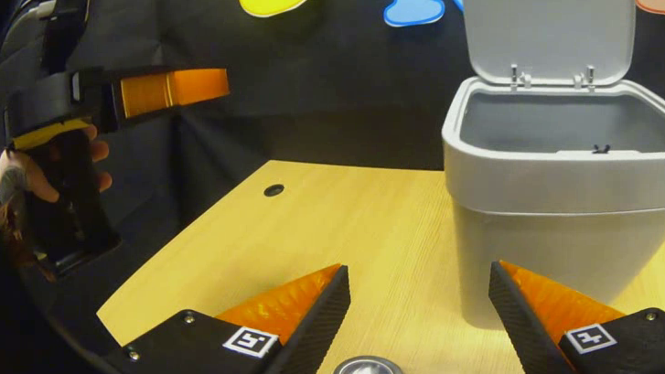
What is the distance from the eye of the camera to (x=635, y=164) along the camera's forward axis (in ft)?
0.33

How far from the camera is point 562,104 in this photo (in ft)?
0.77

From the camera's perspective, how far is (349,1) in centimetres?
46.0

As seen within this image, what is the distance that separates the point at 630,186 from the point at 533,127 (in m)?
0.19

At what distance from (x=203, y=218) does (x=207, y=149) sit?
377 mm

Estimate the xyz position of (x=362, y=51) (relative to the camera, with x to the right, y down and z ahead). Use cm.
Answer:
(4.7, -30.0, 52.0)

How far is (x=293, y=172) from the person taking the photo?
795mm

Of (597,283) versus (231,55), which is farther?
(231,55)

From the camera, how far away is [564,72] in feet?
0.70

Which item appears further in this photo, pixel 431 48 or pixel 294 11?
pixel 294 11

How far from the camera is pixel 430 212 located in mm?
510

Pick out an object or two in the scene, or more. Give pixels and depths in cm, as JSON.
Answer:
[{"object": "wooden table", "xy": [342, 220], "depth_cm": 56.2}, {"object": "grey desktop bin", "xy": [562, 220], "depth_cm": 14.8}]

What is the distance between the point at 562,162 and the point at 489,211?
0.196ft

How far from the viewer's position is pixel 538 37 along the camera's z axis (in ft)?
0.67

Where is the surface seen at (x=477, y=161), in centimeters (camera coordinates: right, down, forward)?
(8.4, -1.6, 15.5)

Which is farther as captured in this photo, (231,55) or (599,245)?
(231,55)

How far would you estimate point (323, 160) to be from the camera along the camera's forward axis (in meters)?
0.79

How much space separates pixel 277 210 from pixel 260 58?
0.41m
